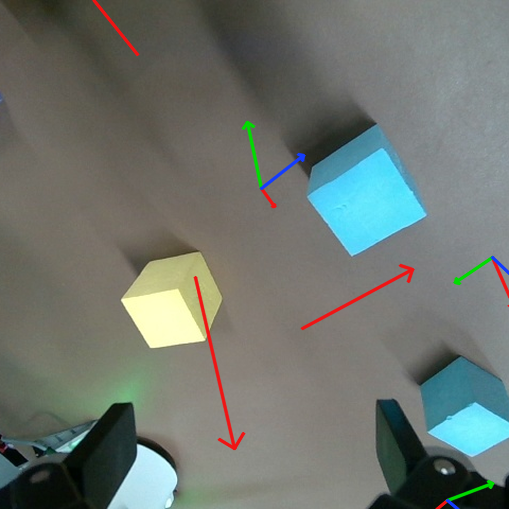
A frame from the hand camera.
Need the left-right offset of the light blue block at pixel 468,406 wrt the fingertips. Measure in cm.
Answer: right 18.1
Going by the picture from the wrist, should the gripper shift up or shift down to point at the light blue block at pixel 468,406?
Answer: down
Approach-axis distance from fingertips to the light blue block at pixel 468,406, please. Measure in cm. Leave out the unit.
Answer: 19.5
